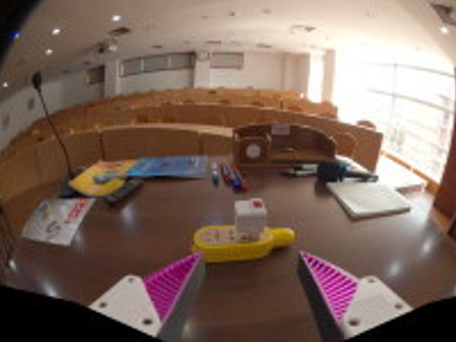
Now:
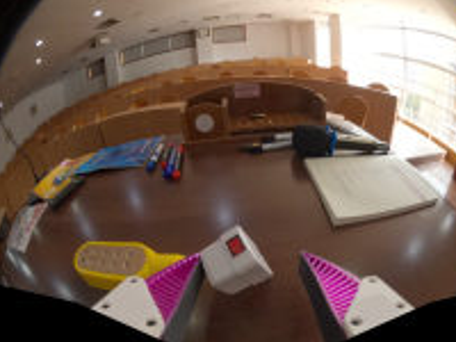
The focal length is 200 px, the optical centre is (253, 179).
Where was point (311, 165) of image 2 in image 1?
[333, 187]
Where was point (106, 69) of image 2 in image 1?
[105, 77]
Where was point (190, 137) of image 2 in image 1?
[240, 161]
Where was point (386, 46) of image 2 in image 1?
[376, 83]
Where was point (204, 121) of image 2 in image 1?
[253, 150]
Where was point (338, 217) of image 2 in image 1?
[355, 213]
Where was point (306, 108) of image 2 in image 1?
[320, 146]
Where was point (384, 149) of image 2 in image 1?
[374, 178]
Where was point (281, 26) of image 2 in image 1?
[277, 57]
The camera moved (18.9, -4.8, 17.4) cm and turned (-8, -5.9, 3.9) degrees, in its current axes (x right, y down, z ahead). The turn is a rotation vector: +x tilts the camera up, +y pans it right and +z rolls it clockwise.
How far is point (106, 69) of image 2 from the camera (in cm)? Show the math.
Match in image 1: (105, 77)
Lens distortion: too large to triangulate
Depth ≈ 501.0 cm
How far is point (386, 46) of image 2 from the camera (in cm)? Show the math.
Match in image 1: (376, 83)
Lens distortion: too large to triangulate
Depth ≈ 306.4 cm
